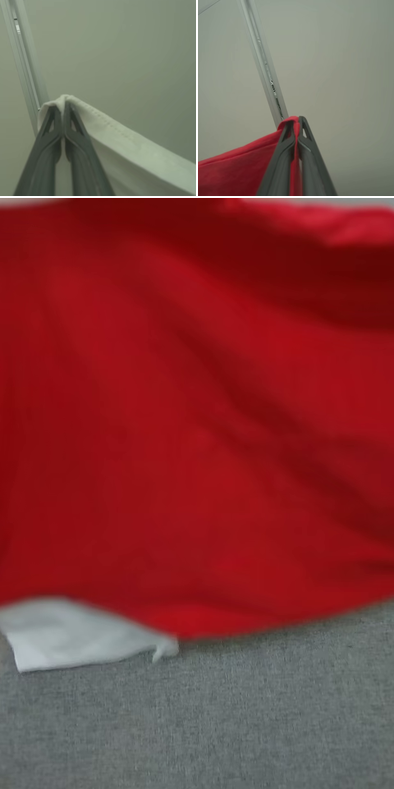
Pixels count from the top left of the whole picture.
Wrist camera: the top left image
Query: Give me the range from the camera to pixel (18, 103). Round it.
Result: 21 inches
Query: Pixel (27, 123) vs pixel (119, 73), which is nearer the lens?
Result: pixel (27, 123)
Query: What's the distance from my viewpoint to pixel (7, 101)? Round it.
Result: 20 inches
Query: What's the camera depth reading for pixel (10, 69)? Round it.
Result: 21 inches
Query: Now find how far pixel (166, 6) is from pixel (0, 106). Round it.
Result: 34 inches
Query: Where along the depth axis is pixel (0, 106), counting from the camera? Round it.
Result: 20 inches
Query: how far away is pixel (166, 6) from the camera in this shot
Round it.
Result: 36 inches
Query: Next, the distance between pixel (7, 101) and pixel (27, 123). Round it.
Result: 4 inches
